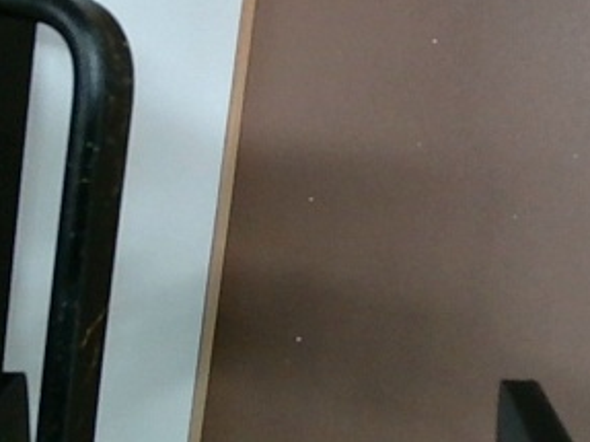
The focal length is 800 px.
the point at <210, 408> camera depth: 339 mm
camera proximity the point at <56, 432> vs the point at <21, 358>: the point at <56, 432>
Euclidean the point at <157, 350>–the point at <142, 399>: 17 mm
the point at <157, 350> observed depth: 287 mm
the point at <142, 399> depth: 284 mm
